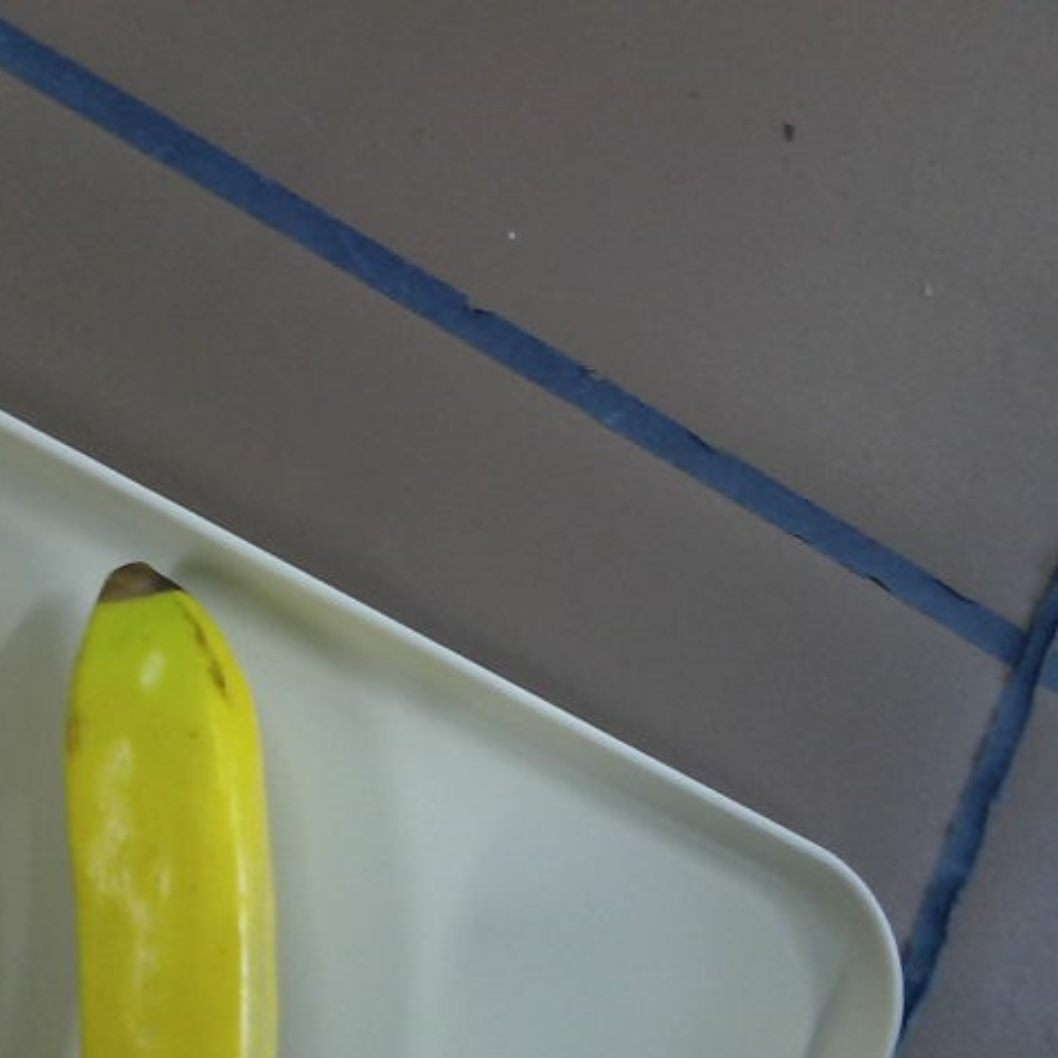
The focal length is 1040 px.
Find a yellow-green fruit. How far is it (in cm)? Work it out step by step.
Location: (172, 867)
Edge pixels: (69, 824), (267, 812)
Size in the image = √((267 − 69)² + (824 − 812)²) = 198 px
Real size ≈ 3.4 cm
Depth = focal length × real size / size in the image = 1040 × 3.4 / 198 = 17.9 cm
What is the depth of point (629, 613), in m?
0.235
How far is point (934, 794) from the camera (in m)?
0.248
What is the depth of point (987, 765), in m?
0.252
